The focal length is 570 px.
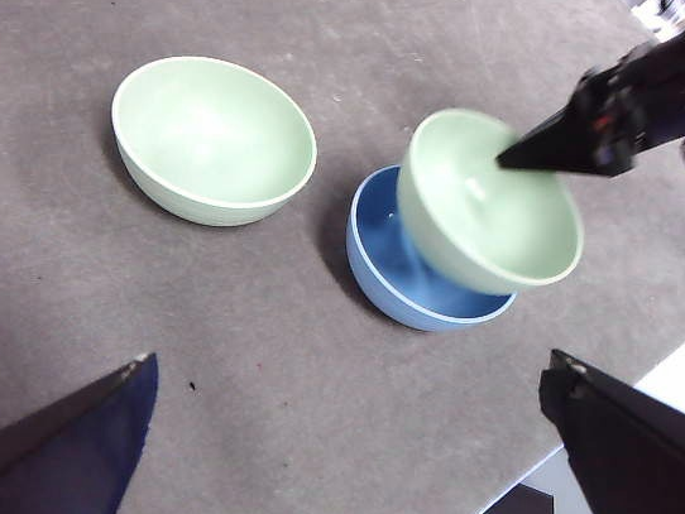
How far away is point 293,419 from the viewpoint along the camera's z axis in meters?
0.359

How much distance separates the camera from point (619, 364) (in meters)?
0.492

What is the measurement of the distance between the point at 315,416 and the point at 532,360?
0.636 ft

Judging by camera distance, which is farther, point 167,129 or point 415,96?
point 415,96

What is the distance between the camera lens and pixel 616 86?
1.167 feet

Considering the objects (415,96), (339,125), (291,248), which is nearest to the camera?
(291,248)

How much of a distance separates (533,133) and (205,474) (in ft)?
1.017

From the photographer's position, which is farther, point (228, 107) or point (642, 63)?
point (228, 107)

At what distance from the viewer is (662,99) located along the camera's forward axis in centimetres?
33.8

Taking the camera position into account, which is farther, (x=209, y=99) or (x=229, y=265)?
(x=209, y=99)

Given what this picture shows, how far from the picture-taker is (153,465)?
0.316m

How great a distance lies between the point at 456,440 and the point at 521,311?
0.464 feet

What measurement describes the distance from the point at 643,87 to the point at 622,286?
0.856 ft

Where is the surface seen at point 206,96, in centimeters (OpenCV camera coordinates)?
(-10.3, -12.2, 43.9)

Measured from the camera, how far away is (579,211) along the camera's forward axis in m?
0.595

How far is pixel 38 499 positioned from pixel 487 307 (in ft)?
1.156

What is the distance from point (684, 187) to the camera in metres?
0.702

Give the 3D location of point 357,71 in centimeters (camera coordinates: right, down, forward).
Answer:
(1.5, -19.0, 58.5)

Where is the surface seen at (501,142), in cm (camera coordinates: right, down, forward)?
(11.9, -8.6, 42.7)

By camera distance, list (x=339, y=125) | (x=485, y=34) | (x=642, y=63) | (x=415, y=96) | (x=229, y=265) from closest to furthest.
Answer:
1. (x=642, y=63)
2. (x=229, y=265)
3. (x=339, y=125)
4. (x=415, y=96)
5. (x=485, y=34)

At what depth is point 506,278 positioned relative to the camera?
34.7 cm

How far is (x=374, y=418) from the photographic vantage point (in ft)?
1.245

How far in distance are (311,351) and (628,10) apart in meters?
0.899
